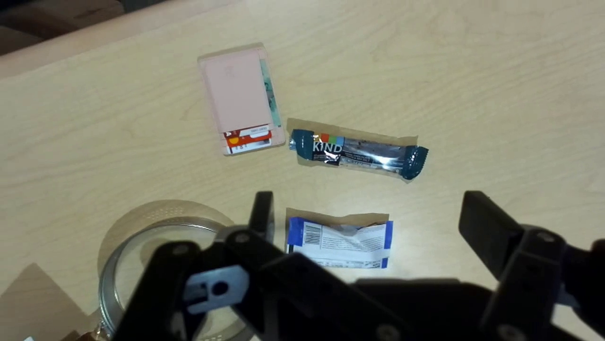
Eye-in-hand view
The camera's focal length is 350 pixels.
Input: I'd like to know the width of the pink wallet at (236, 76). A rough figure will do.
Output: 0.08 m
